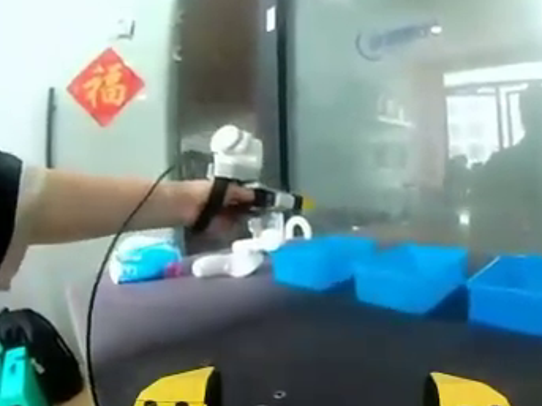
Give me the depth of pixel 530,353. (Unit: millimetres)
I'd say 224 millimetres.
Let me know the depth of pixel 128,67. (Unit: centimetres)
Roughly 162.7 centimetres from the viewpoint.
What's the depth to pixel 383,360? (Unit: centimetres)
It's roughly 27.5 centimetres from the lens.
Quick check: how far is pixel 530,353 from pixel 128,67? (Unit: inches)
77.2 inches or so.
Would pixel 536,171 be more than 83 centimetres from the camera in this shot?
No
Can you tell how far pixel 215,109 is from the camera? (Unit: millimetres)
Maybe 1526 millimetres.
